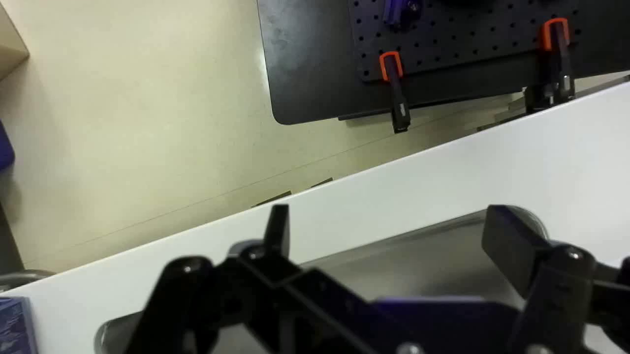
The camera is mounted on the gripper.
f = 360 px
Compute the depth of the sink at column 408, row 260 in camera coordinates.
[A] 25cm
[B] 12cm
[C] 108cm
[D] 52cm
D
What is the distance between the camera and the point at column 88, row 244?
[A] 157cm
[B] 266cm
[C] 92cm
A
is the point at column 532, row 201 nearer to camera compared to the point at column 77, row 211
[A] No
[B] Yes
B
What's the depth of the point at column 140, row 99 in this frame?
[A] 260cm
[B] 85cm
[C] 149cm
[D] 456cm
C
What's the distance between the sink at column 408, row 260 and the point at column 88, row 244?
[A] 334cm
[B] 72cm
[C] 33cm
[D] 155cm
D
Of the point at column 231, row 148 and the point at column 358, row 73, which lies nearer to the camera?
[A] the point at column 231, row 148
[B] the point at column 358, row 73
B
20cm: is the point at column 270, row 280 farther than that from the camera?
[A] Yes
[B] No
B
